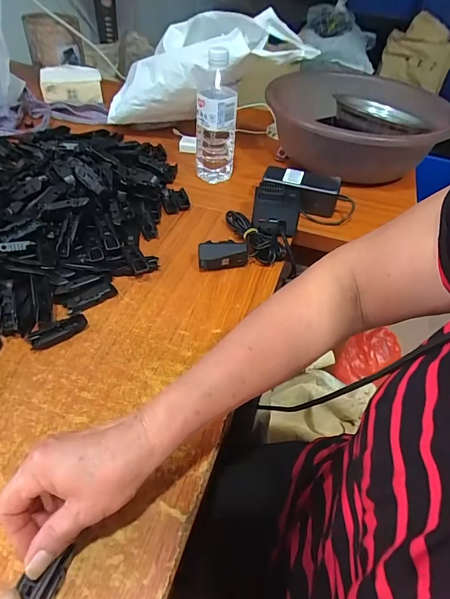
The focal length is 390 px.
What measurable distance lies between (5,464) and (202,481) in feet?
0.595

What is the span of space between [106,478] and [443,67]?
237.4cm

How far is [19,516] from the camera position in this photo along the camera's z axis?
0.922 feet

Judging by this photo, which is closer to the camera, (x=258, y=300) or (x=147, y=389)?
(x=147, y=389)

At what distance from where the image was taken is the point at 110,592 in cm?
29.4

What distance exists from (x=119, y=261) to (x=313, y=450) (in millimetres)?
348

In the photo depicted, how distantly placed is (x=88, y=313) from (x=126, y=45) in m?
1.327

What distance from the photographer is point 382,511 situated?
0.229 m

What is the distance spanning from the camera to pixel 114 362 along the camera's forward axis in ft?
1.433

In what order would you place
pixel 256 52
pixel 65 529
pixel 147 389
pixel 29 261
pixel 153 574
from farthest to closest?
pixel 256 52
pixel 29 261
pixel 147 389
pixel 153 574
pixel 65 529

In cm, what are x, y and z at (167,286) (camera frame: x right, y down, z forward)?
(-7.8, -1.8, 52.3)

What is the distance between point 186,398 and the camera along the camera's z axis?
0.984 feet

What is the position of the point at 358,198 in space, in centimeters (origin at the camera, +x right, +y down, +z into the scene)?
(24.6, -18.8, 71.9)

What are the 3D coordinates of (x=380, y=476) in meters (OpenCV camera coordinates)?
(0.094, 0.107, 0.235)

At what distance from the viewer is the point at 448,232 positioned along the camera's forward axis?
24.9 cm

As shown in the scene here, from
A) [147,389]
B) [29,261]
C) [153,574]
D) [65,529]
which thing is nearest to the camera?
[65,529]

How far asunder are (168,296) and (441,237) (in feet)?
1.113

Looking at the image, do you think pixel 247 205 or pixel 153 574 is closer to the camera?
pixel 153 574

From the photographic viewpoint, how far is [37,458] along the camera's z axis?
0.277 m

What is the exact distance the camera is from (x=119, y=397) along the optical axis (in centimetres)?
40.7

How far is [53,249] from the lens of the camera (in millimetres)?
516

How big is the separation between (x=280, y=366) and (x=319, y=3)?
199.3cm

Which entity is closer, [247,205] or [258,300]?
[258,300]
